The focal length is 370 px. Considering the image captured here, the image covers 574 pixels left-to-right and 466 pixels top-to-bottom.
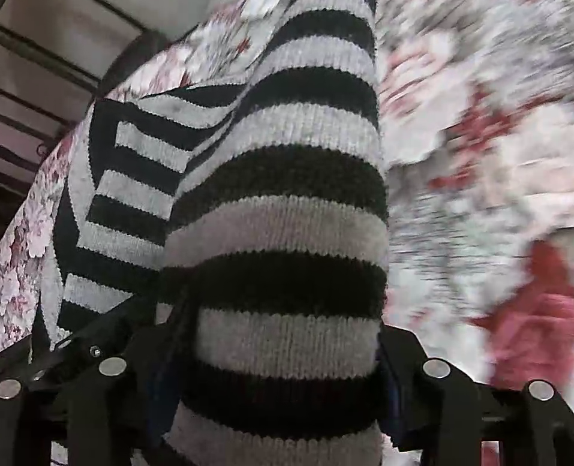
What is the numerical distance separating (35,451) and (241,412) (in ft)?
0.163

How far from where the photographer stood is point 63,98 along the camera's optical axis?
96.4 cm

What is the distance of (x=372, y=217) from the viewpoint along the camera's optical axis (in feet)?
0.307

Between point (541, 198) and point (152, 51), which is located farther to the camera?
point (152, 51)

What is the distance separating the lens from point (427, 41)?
0.719 ft

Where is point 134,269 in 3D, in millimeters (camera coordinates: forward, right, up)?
(163, -71, -18)

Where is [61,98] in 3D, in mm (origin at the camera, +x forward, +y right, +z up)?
(962, -719, 418)

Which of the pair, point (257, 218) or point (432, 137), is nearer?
point (257, 218)

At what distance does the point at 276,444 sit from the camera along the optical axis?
7.7 cm

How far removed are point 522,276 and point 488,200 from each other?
4.5cm

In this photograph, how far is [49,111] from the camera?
98.3cm

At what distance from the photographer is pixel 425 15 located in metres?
0.217

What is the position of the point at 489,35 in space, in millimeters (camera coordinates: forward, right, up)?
(190, 135, 126)

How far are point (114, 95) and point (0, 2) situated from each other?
1.776ft

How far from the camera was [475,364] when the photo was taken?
0.528 ft

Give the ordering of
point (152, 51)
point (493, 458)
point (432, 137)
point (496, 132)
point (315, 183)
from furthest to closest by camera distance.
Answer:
point (152, 51) > point (432, 137) > point (496, 132) > point (493, 458) > point (315, 183)

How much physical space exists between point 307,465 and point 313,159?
2.98 inches

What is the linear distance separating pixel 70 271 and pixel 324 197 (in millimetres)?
131

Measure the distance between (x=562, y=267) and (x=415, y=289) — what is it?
0.272ft

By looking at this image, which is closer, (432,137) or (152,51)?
(432,137)

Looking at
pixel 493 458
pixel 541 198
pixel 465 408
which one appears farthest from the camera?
pixel 541 198

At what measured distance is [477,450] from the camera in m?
0.054

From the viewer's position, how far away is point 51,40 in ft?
2.488
